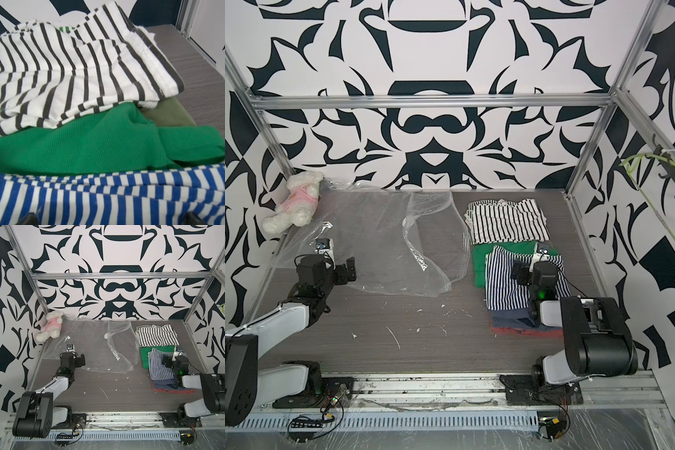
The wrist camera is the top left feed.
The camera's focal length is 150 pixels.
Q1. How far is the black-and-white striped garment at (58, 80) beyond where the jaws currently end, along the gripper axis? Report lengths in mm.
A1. approximately 140 millimeters

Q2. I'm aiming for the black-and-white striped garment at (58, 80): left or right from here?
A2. left

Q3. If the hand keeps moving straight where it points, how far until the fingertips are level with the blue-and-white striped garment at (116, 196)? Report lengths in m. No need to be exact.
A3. approximately 0.01 meters

